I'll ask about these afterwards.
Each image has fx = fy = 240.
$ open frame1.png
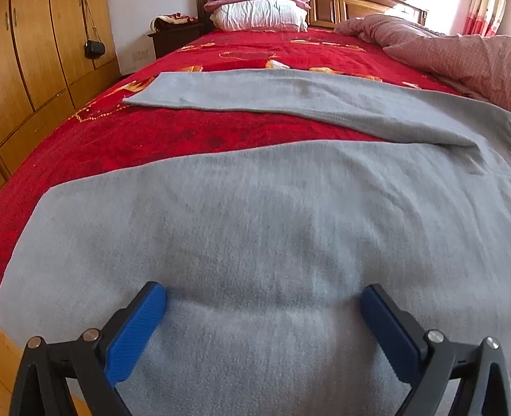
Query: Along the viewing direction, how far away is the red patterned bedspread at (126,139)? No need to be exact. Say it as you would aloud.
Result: Twenty centimetres
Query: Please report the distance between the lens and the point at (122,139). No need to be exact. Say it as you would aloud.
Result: Twenty centimetres
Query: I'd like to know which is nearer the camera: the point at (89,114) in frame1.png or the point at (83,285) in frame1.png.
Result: The point at (83,285) in frame1.png
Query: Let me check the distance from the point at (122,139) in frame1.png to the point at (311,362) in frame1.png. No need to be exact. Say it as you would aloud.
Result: Twenty-three centimetres
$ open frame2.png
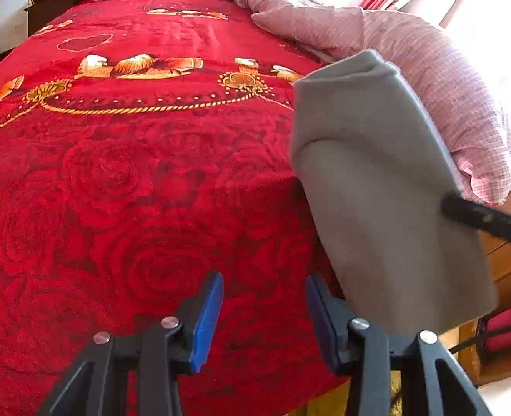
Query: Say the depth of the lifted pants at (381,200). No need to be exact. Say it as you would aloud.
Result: Fifteen centimetres
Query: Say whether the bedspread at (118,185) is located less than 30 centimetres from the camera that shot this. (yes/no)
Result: Yes
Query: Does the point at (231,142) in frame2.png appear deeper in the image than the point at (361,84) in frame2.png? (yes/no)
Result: Yes
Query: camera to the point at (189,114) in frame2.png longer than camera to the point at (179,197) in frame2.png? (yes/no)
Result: Yes
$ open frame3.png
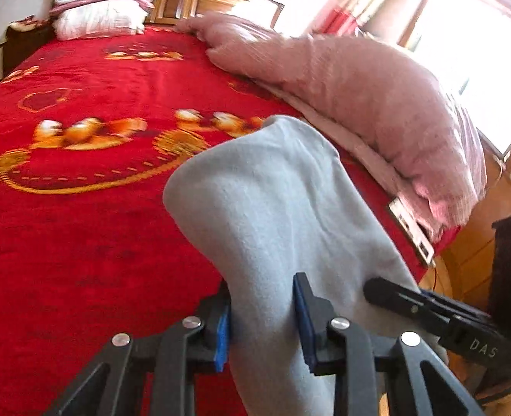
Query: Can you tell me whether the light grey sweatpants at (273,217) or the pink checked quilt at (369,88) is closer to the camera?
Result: The light grey sweatpants
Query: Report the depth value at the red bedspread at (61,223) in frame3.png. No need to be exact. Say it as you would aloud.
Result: Nineteen centimetres
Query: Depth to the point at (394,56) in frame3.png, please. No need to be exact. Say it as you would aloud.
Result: Forty-one centimetres
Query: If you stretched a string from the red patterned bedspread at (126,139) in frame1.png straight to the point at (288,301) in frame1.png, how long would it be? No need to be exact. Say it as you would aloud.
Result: Twenty centimetres
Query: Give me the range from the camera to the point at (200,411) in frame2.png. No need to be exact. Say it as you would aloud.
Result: Ten centimetres
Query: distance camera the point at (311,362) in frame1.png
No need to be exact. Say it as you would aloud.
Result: Eight centimetres
